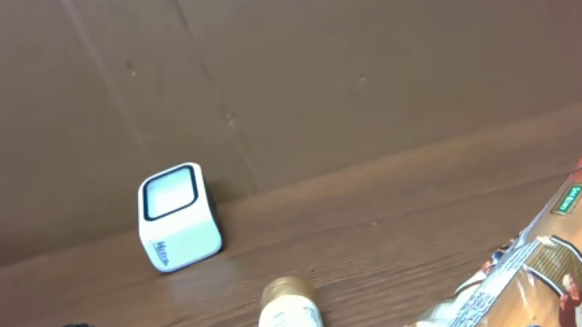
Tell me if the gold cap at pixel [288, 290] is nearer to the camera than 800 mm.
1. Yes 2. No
1. Yes
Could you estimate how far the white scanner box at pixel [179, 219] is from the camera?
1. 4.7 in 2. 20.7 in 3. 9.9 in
2. 20.7 in
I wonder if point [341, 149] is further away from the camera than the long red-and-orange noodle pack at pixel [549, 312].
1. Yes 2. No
1. Yes
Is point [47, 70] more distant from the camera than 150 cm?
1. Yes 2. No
2. No
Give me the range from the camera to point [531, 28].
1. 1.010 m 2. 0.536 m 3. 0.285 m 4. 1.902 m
2. 0.536 m
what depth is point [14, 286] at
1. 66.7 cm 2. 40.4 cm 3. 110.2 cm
1. 66.7 cm
